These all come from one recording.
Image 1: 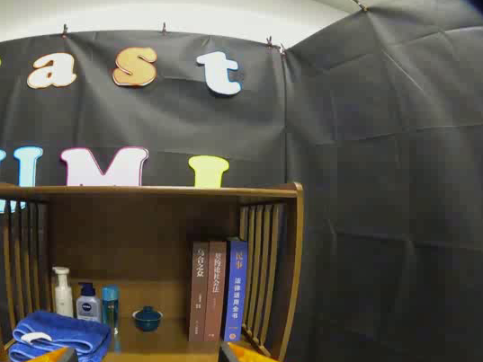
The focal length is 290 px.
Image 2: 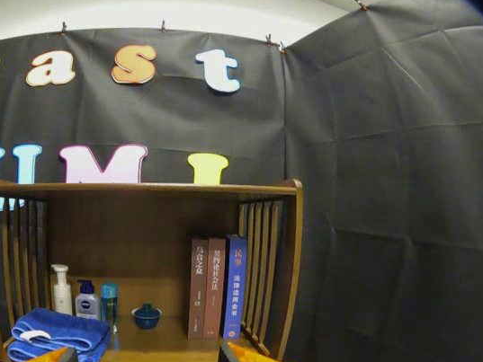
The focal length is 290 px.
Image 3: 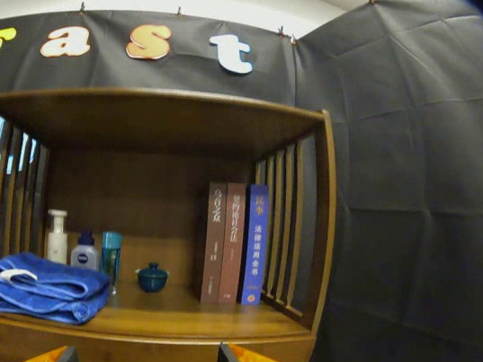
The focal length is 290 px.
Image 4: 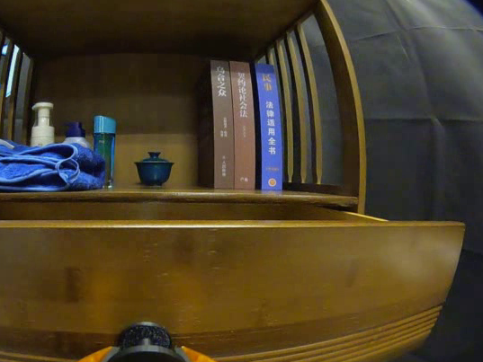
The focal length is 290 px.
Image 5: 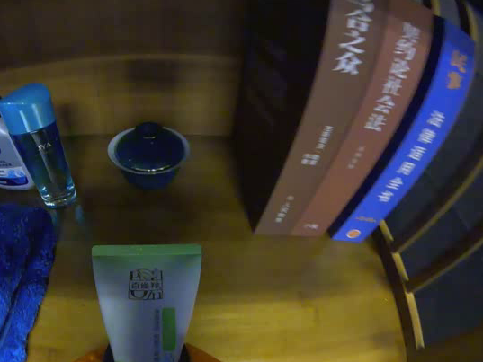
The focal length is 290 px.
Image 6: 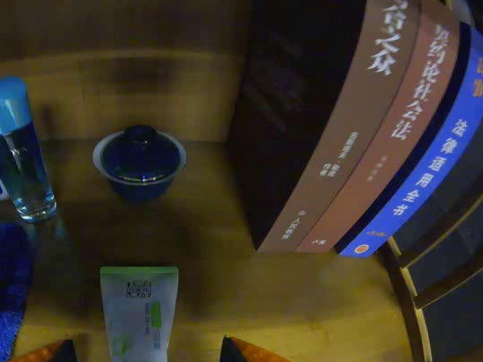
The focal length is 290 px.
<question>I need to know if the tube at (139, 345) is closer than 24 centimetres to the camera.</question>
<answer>Yes.</answer>
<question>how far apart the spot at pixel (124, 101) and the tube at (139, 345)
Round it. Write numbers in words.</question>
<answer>Twenty-six centimetres.</answer>
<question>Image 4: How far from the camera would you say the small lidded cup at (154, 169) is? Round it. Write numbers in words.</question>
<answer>Fifty centimetres.</answer>
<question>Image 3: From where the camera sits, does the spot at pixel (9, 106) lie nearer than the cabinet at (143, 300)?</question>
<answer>Yes.</answer>
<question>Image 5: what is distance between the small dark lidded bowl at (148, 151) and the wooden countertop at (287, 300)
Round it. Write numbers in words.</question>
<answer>Nineteen centimetres.</answer>
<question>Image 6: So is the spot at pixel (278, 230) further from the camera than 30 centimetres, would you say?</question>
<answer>No.</answer>
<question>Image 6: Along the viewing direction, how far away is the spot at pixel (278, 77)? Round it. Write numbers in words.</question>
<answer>Twenty-one centimetres.</answer>
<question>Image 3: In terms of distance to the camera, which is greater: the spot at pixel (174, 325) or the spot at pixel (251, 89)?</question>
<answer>The spot at pixel (251, 89).</answer>
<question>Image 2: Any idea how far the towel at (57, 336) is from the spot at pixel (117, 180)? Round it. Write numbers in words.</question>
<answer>Seventy-three centimetres.</answer>
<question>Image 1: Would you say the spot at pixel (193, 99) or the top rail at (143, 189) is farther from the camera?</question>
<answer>The spot at pixel (193, 99).</answer>
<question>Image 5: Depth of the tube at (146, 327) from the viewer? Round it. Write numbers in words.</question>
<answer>Nine centimetres.</answer>
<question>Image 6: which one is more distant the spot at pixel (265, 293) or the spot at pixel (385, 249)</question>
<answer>The spot at pixel (385, 249).</answer>
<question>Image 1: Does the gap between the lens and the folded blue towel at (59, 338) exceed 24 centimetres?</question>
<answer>Yes.</answer>
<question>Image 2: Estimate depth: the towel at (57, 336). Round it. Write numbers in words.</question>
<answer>Thirty-eight centimetres.</answer>
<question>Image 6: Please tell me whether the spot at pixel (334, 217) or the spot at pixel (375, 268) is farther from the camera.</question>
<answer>The spot at pixel (375, 268).</answer>
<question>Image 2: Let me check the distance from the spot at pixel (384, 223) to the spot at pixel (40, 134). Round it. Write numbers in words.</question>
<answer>One hundred thirty-one centimetres.</answer>
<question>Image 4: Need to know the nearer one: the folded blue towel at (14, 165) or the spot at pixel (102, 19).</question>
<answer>The folded blue towel at (14, 165).</answer>
